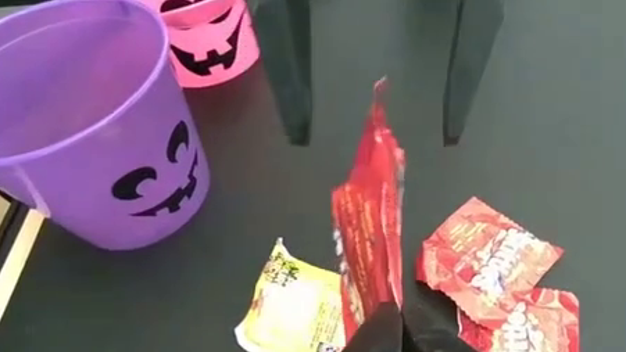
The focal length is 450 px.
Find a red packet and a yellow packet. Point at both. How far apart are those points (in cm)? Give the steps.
Red packet: at (486, 261), depth ≈ 28.9 cm
Yellow packet: at (289, 331), depth ≈ 26.8 cm
Offset in the image plane ≈ 13.0 cm
Depth offset = 28.9 - 26.8 = 2.1 cm
Straight-line distance = √(offset in the image plane² + depth offset²) = √(13.0² + 2.1²) = 13.2 cm
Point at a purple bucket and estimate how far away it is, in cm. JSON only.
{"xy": [50, 110], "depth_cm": 32.4}
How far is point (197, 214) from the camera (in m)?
0.337
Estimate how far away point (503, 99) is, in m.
0.372
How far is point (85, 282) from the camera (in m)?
0.314
